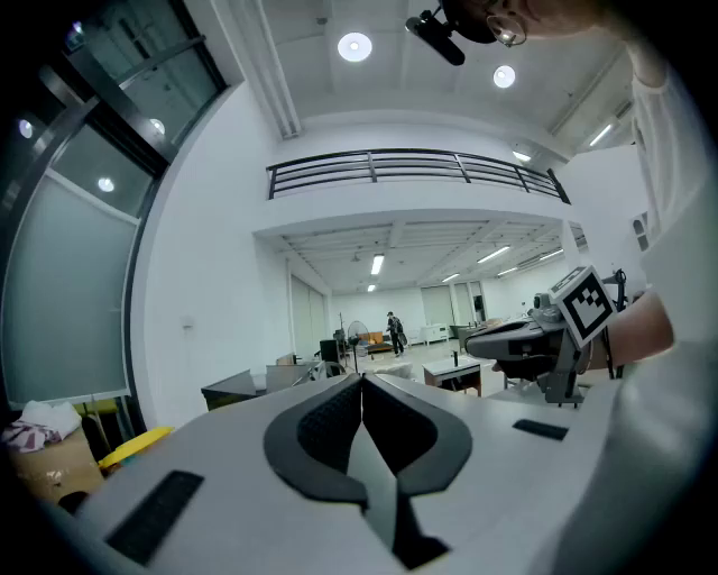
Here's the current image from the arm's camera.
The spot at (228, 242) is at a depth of 5 feet.
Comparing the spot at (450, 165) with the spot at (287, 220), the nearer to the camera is the spot at (287, 220).
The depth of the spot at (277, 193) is 7 feet.
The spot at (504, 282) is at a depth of 21 feet.
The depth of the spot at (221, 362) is 4 feet.
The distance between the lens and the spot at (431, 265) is 17 feet.
